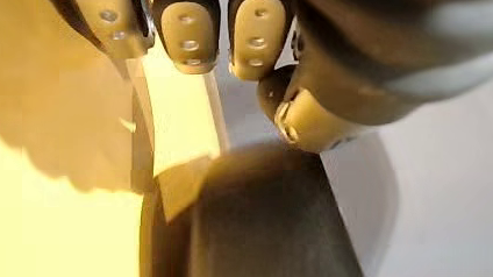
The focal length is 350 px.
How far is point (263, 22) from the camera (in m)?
0.103
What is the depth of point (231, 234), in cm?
12.5
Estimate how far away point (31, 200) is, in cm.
8.1
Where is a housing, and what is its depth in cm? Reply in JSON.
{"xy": [255, 264], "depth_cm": 11.5}
